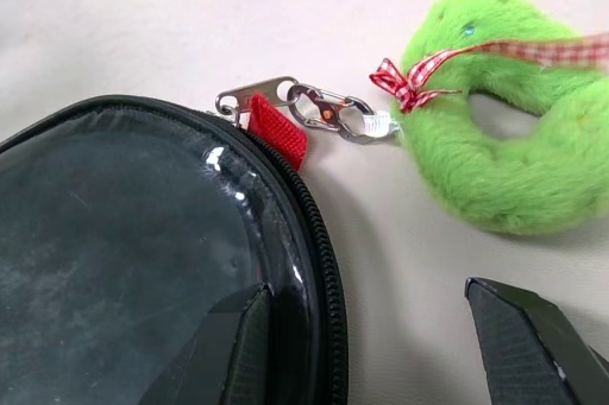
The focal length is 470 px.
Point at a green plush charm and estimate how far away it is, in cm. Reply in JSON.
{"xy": [550, 179], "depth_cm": 9.5}
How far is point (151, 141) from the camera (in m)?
0.133
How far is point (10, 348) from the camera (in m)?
0.119
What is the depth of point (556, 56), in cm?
11.4
